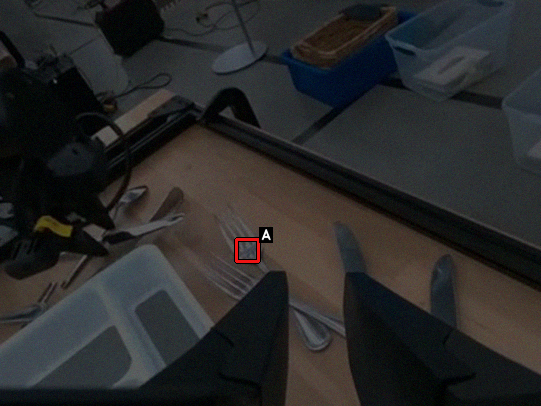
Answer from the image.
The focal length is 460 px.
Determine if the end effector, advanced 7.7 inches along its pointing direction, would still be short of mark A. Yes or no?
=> Yes.
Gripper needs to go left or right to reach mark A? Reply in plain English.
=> Hmm, left.
